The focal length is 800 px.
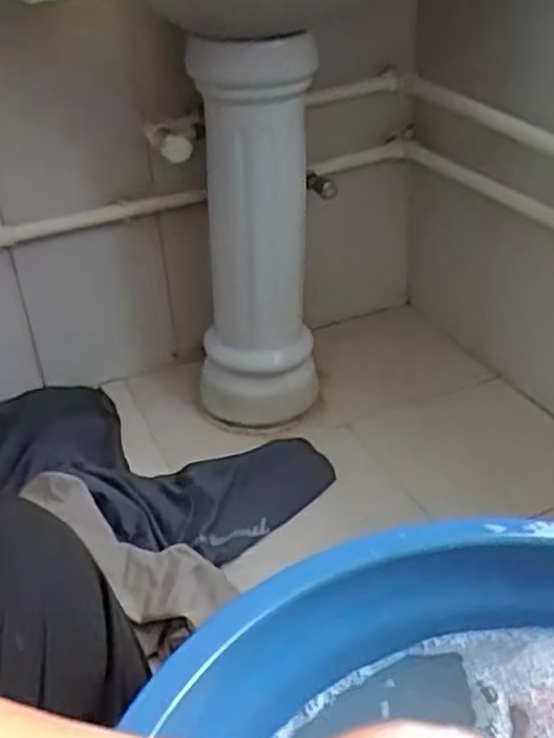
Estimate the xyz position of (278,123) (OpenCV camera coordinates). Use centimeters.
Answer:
(0.2, -32.9, 106.8)

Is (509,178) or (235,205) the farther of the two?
(509,178)

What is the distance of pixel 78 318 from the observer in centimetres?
142.0

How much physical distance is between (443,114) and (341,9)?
32.9 centimetres

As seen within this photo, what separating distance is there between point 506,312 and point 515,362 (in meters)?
0.10

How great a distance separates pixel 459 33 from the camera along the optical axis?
121.5 cm

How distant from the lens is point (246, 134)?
1083 millimetres

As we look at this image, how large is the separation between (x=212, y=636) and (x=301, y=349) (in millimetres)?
846

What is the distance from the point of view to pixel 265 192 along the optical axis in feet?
3.86

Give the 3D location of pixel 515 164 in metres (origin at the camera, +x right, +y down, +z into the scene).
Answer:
(0.404, -0.348, 1.376)

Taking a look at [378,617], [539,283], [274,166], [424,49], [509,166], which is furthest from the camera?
[539,283]

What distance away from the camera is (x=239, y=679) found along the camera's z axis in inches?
18.75

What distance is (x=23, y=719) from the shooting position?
303 millimetres

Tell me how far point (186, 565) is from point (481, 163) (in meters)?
0.86

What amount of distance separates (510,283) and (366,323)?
0.29 metres

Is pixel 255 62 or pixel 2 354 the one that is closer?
pixel 255 62

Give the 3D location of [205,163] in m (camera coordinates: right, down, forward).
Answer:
(-0.106, -0.305, 1.176)

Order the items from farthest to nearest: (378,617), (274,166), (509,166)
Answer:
(509,166)
(274,166)
(378,617)

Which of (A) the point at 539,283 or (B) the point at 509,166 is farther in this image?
(A) the point at 539,283

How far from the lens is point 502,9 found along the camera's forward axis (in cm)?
117.1

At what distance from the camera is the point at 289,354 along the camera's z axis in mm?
1290

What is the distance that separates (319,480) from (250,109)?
520 millimetres

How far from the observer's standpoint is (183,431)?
52.56 inches
